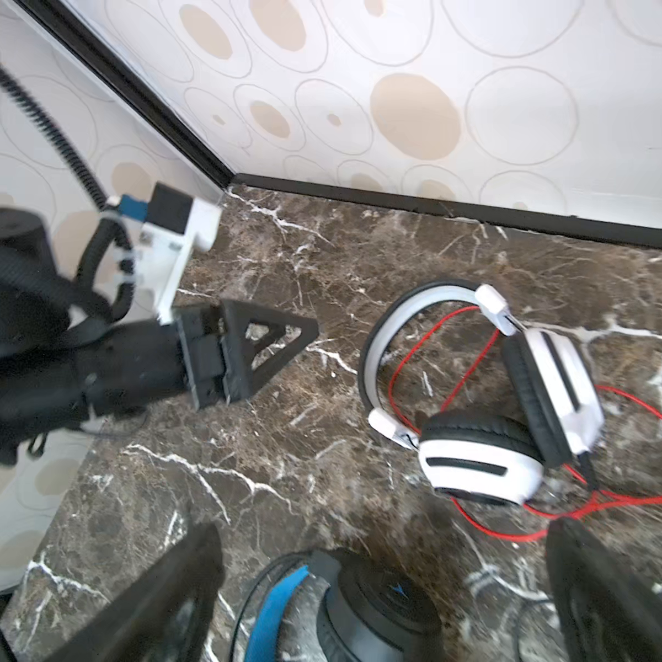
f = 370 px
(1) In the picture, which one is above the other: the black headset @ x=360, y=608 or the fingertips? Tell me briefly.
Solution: The fingertips appear above the black headset @ x=360, y=608 in the picture.
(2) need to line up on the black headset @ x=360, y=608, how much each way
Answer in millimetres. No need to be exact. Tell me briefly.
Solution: Roughly 17 mm left and 204 mm down.
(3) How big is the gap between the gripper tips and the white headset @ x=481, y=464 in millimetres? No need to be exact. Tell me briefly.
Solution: The white headset @ x=481, y=464 is 191 mm away.
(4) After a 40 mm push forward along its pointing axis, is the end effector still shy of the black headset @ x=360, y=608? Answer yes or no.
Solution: yes
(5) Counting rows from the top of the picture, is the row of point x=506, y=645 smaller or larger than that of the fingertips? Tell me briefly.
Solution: The row number is larger for point x=506, y=645.
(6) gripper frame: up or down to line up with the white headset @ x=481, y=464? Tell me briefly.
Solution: Move the gripper down.
